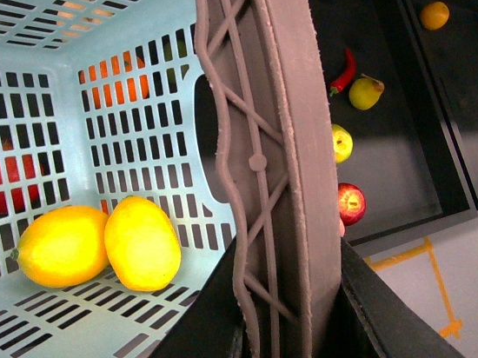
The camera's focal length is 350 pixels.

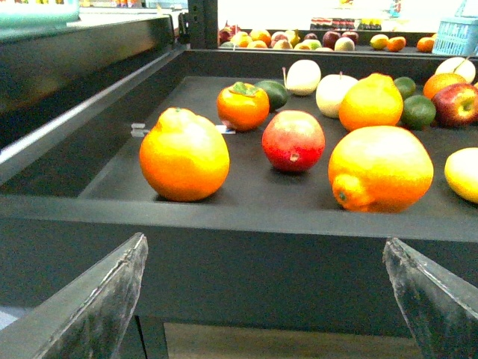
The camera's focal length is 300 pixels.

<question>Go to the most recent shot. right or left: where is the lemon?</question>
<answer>right</answer>
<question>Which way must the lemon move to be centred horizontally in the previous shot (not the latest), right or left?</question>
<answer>right</answer>
